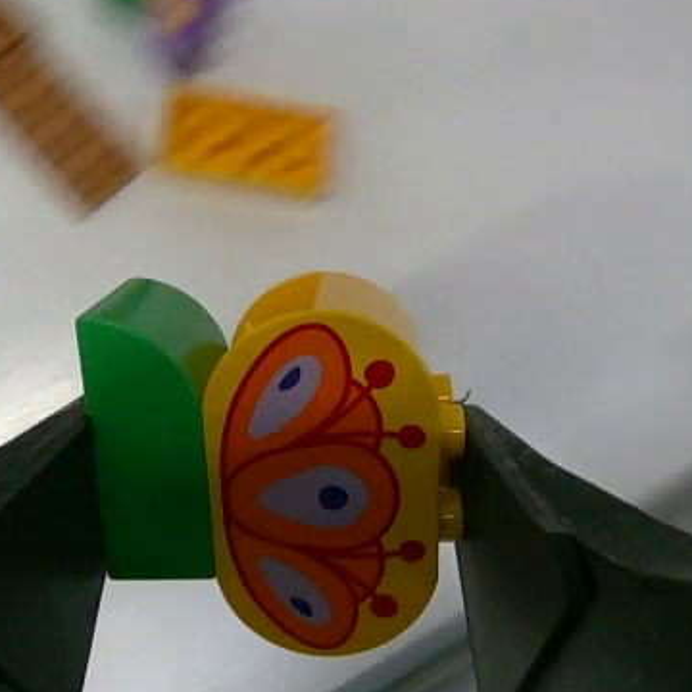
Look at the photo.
the yellow-orange lego at pixel column 223, row 137 measured width: 0.032 m.
gripper opening for the yellow lego at pixel column 329, row 416: 0.038 m.
the yellow-orange lego at pixel column 223, row 137 size along longest axis: 0.063 m.
the yellow-orange lego at pixel column 223, row 137/the green lego at pixel column 150, row 345 closer to camera: The green lego.
the yellow lego at pixel column 329, row 416 maximum length: 0.066 m.
